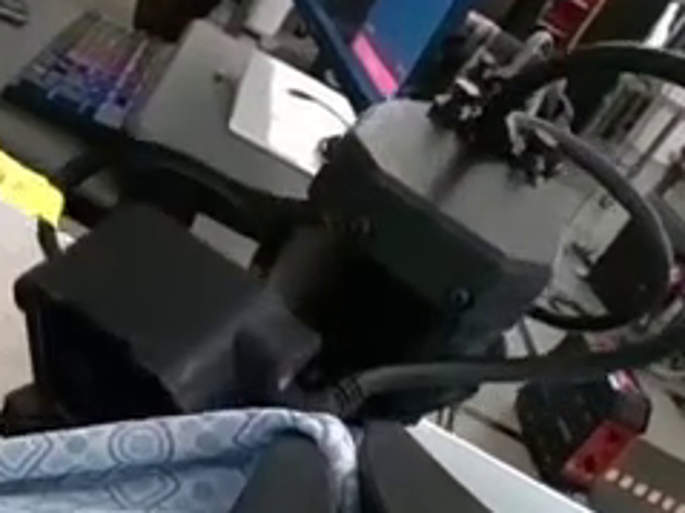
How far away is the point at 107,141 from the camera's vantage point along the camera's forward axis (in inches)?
39.59

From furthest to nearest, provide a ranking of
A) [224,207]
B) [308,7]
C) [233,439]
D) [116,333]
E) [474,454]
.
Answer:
[308,7] > [224,207] > [474,454] > [116,333] > [233,439]

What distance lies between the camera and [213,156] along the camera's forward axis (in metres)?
1.017

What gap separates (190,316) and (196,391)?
0.68 inches

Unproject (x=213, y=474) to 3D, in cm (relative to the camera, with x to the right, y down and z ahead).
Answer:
(-1.6, 2.7, 11.4)

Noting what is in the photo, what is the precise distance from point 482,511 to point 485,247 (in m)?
0.152

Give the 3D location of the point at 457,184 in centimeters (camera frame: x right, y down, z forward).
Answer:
(2.9, -1.8, 24.9)

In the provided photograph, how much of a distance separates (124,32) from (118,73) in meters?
0.194

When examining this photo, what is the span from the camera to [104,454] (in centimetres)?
11.6

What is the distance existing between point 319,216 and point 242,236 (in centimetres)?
75.3

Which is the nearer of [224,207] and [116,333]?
[116,333]

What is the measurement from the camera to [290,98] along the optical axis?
4.170 ft

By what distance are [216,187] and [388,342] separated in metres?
0.746

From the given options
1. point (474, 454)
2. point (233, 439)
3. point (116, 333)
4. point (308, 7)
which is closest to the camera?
point (233, 439)

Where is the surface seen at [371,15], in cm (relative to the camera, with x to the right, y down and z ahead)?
(2.8, -27.4, 109.6)

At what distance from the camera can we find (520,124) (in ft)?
0.887

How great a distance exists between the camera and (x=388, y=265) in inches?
9.42

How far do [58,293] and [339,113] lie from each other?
3.742 ft

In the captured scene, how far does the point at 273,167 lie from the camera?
1072 mm

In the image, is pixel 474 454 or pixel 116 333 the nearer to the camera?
pixel 116 333

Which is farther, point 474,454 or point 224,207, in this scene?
point 224,207

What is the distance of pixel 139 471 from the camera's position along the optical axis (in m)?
0.116

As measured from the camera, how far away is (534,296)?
24.7cm
